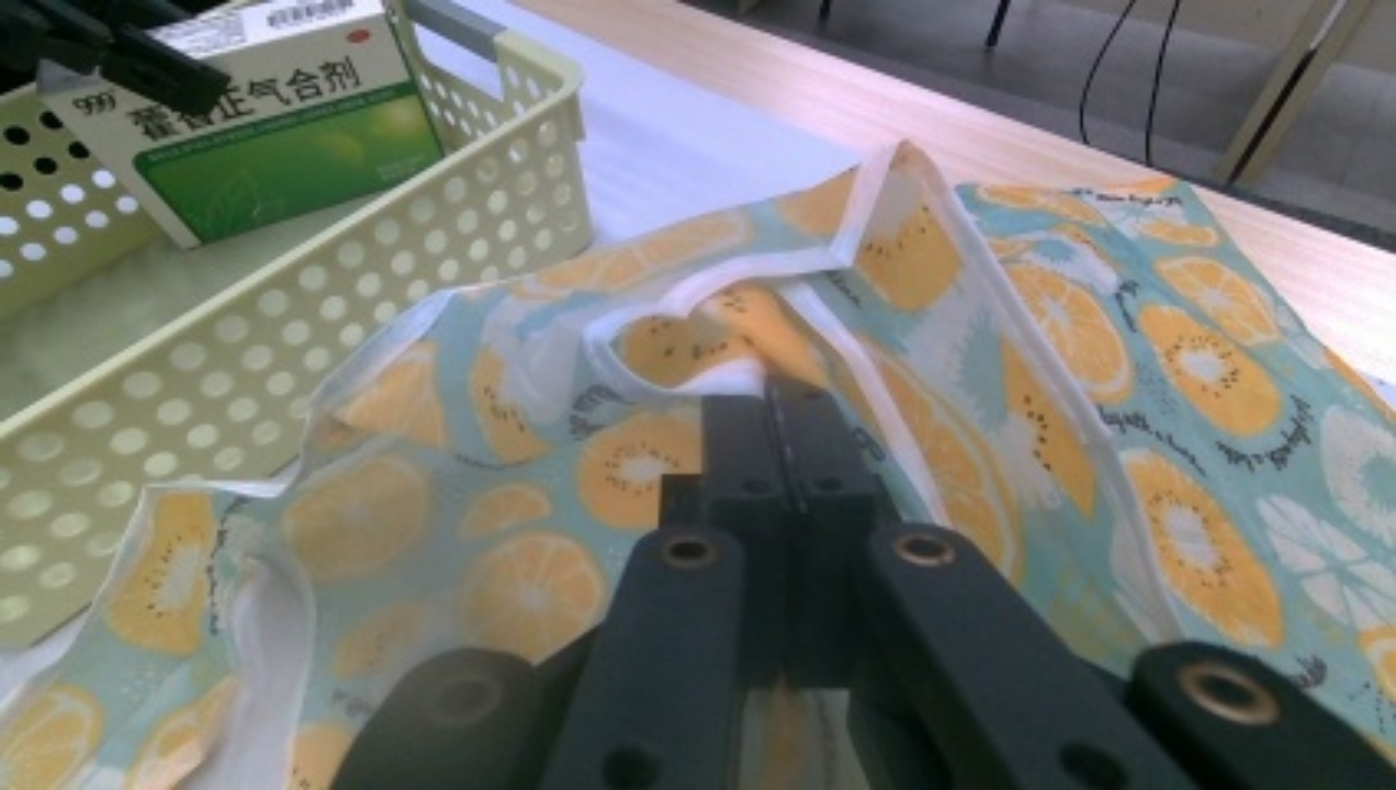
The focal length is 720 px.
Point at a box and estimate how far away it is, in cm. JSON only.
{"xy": [311, 139], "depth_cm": 35.5}
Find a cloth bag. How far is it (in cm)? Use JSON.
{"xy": [910, 271], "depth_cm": 17.7}
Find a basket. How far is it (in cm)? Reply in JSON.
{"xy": [186, 409], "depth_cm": 23.0}
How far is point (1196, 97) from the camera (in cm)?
134.4
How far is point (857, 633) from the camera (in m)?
0.079
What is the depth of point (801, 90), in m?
0.431
